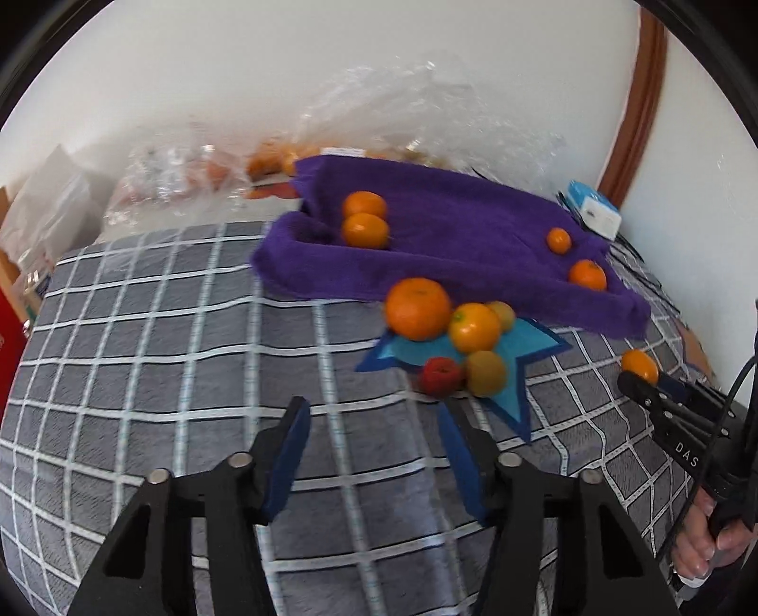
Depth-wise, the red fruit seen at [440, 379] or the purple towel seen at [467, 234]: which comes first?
The red fruit is nearer.

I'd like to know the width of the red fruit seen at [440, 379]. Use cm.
2.4 centimetres wide.

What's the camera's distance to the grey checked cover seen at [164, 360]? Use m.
The depth is 0.145 metres.

